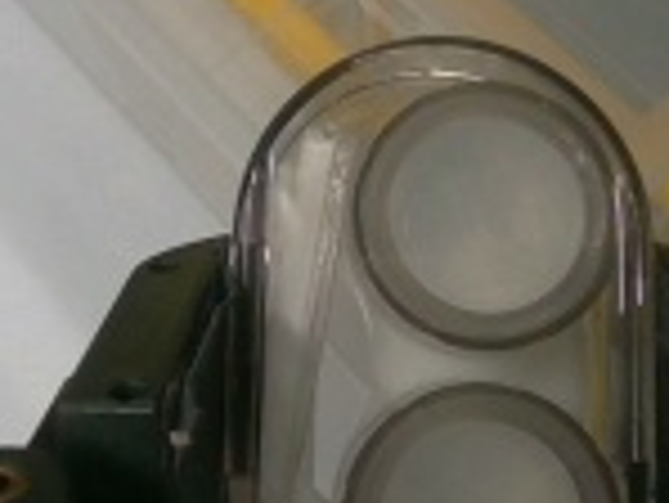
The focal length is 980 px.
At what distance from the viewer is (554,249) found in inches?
3.22

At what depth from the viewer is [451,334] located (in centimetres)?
8.2

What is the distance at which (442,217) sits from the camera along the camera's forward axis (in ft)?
0.272

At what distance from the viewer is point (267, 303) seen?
3.44 inches

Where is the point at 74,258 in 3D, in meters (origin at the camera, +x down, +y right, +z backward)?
(0.003, -0.094, -0.355)

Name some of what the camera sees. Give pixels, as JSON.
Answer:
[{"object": "small clear oval case", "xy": [442, 375]}]

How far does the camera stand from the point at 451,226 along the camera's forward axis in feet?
0.271

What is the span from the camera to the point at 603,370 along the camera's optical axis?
3.28 inches

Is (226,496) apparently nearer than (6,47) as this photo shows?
Yes

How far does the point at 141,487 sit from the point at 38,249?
0.991ft

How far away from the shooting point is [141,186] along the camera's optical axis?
364mm

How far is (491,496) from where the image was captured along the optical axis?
0.261 feet

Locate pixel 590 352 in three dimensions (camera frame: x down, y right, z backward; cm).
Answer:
(0.9, 2.2, -8.4)

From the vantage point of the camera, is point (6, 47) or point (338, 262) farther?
point (6, 47)

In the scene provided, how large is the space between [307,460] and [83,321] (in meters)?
0.275

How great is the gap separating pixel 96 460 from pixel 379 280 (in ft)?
0.088
